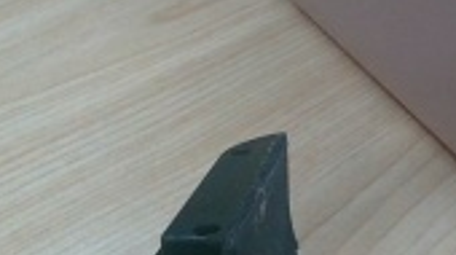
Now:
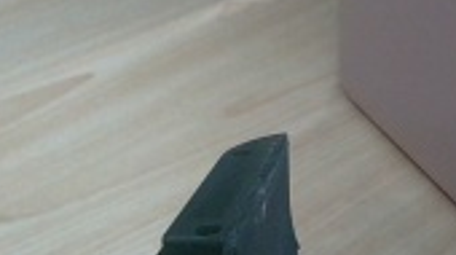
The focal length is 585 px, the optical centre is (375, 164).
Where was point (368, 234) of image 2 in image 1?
[309, 147]
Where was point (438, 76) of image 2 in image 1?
out of view
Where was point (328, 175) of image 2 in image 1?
[267, 85]
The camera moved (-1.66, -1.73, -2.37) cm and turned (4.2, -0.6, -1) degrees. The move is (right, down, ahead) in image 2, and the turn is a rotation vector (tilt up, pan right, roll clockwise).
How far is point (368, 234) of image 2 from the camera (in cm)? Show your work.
Same point in image 1: (309, 147)
Lens distortion: small
Without the rotation = (309, 147) rotated by (-4.2, 0.6, 1) degrees = (315, 189)
Disparity in x = 315 - 368 = -53 px
Pixels from centre = 315 - 375 = -60 px
Depth = (focal length * move right - pixels from centre * move ahead) / disparity = (585 * (-1.66) - (-60) * (-2.37)) / (-53) = (-971.1 - 142.2) / (-53) = -1113.3 / (-53) = 21.0 cm
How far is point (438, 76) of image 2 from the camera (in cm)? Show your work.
Same point in image 1: out of view, so can't triangulate
Depth by eye ≈ 18.7 cm
